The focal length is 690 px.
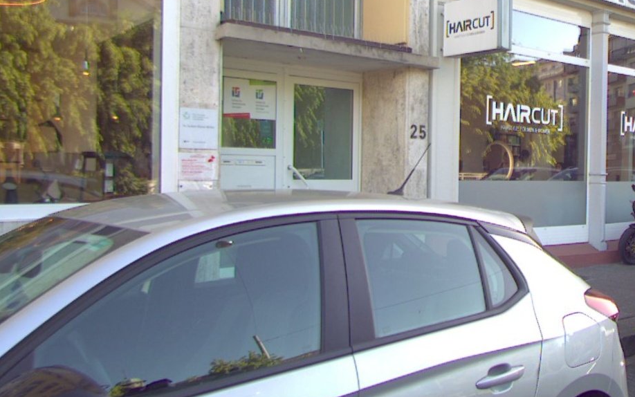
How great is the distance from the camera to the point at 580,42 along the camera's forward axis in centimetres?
936

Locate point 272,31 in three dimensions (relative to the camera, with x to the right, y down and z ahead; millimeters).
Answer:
(-403, -1494, 6515)

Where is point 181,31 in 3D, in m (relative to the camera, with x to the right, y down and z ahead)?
(-1.16, -1.41, 6.29)

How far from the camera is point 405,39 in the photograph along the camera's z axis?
7.72 metres

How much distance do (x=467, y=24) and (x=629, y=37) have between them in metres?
5.75

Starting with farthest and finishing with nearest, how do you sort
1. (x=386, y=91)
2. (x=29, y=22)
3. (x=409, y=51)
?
(x=29, y=22) > (x=386, y=91) > (x=409, y=51)

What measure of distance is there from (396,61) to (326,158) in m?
1.92

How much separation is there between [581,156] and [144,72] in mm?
6188

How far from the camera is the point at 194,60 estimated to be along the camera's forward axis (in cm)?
639

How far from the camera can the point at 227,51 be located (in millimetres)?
7420

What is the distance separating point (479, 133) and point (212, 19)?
32.1 feet

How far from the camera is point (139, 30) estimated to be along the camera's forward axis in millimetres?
7437

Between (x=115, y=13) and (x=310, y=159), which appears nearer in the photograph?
(x=115, y=13)

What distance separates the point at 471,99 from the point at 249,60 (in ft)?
27.9

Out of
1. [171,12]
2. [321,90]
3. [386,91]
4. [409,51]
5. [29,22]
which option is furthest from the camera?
[29,22]

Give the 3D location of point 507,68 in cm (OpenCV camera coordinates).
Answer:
(442, -292, 1551)

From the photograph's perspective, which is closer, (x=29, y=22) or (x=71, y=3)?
(x=71, y=3)

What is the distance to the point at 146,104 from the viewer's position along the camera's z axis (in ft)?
23.5

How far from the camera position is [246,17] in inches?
252

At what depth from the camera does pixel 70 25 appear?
10001mm

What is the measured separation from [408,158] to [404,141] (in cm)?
19

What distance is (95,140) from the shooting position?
8.98 meters

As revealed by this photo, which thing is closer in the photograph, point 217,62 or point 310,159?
point 217,62
